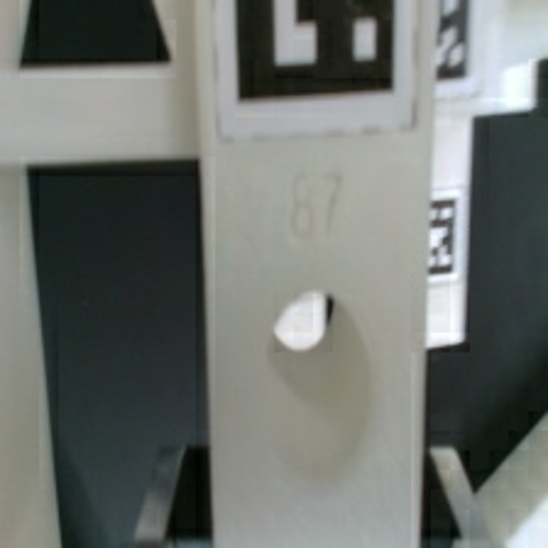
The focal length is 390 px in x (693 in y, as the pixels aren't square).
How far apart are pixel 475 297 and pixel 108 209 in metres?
0.202

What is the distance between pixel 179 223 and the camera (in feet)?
0.676

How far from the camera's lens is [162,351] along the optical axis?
0.212 meters

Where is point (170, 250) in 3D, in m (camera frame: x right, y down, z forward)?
(-0.058, -0.006, 0.207)

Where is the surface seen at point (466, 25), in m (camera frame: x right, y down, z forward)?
(0.051, -0.037, 0.105)

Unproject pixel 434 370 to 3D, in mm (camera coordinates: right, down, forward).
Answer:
(89, 33, 222)

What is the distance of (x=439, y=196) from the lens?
0.596 ft

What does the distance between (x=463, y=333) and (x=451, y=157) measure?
0.068 m

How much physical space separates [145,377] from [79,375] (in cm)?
3.5

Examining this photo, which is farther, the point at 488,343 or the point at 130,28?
the point at 488,343

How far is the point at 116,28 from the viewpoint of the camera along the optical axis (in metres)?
0.195

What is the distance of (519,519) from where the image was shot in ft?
0.674

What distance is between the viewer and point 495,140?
21.0 cm

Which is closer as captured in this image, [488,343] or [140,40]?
[140,40]

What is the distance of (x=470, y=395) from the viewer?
0.735 ft

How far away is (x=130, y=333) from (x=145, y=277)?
0.019 metres

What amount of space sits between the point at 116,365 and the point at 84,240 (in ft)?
0.134

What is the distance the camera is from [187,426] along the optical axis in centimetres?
21.6

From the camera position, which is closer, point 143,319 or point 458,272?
point 458,272

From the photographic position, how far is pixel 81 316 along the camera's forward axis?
0.682ft

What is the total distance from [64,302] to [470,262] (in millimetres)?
221
